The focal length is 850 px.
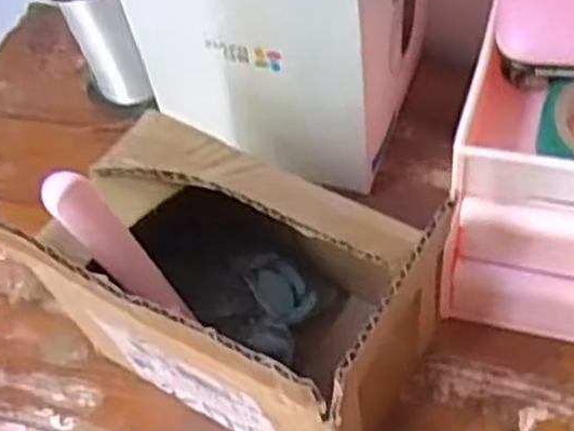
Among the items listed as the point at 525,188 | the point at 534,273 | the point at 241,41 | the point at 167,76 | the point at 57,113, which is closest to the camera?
the point at 525,188

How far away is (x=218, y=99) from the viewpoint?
1.271 feet

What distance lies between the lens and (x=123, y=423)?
14.22 inches

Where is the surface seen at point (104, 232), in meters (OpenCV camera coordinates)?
(-0.058, 0.006, 0.276)

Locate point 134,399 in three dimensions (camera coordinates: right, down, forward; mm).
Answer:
(-65, 79, 367)

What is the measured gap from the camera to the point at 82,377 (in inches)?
14.85

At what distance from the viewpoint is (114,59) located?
0.44 m

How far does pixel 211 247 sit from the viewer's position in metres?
0.37

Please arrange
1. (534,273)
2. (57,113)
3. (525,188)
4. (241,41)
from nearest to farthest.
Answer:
(525,188) < (534,273) < (241,41) < (57,113)

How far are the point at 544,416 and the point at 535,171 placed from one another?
120 mm

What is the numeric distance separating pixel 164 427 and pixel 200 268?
68 millimetres

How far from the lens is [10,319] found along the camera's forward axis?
39.7 cm

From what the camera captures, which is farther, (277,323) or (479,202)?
(277,323)

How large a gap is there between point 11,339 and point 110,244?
0.459 ft

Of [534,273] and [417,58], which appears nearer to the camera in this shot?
[534,273]

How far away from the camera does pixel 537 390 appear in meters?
0.35

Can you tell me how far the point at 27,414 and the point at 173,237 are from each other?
98 mm

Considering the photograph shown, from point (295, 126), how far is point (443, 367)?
0.12 m

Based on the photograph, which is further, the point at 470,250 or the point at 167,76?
the point at 167,76

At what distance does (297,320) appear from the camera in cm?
34.5

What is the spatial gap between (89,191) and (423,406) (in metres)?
0.17

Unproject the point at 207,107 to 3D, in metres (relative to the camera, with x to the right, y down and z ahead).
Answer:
(-0.036, -0.049, 0.395)

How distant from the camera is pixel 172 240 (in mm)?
376
